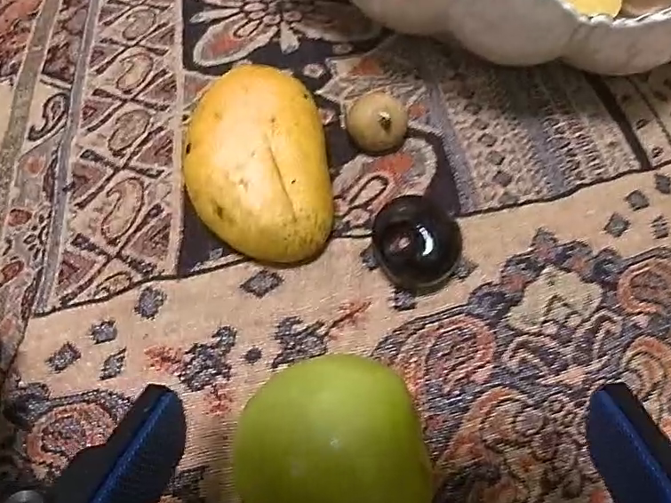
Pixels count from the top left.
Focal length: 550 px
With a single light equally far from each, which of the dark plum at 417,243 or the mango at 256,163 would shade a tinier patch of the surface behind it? The dark plum.
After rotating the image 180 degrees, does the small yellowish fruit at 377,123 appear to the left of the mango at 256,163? Yes.
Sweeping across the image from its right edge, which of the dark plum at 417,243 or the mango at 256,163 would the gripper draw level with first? The dark plum.
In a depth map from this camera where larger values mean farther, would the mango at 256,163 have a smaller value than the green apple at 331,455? No.
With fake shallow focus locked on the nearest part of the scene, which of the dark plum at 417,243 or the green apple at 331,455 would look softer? The dark plum.
